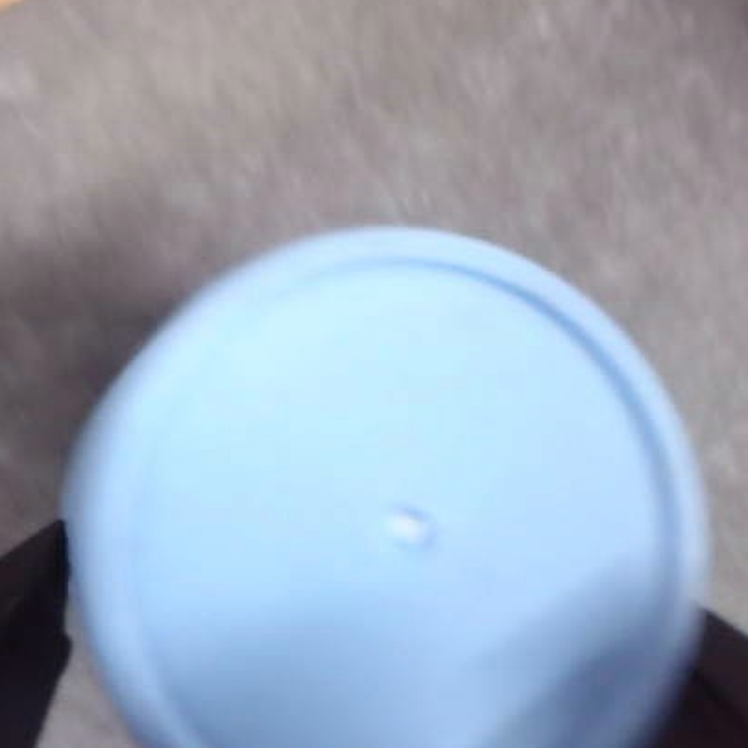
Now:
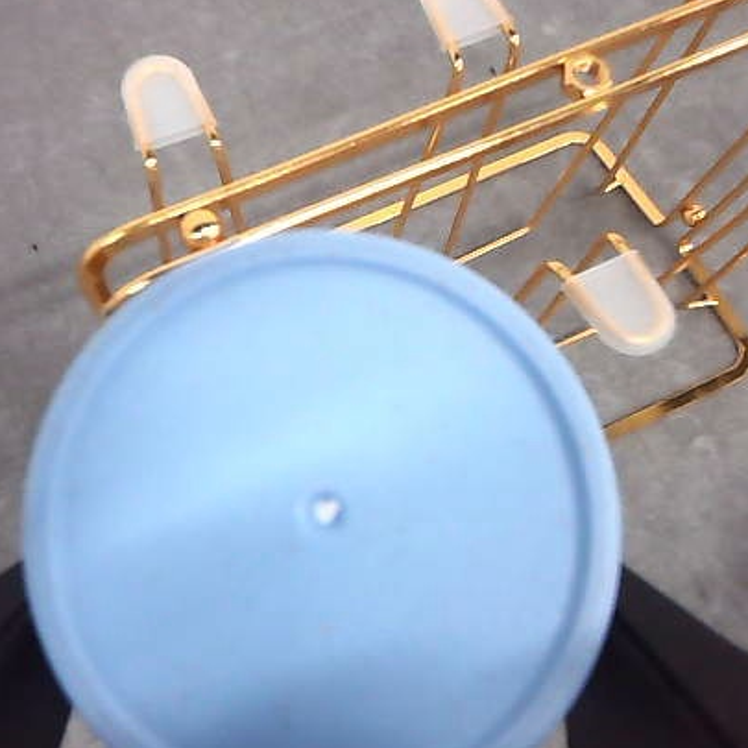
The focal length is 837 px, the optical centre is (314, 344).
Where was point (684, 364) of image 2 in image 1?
out of view
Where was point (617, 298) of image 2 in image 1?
out of view
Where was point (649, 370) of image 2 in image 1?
out of view
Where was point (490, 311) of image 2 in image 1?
moved
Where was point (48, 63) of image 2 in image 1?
out of view
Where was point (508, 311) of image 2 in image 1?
moved
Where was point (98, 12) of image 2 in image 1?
out of view
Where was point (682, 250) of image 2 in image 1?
out of view
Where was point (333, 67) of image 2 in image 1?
out of view
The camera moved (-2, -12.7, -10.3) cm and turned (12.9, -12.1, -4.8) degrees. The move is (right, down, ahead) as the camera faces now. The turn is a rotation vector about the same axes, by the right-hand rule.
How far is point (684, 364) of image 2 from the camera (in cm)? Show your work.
In image 1: out of view, so can't triangulate
Estimated depth ≈ 34.8 cm
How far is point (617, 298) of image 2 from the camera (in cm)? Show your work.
In image 1: out of view, so can't triangulate
Estimated depth ≈ 19.9 cm
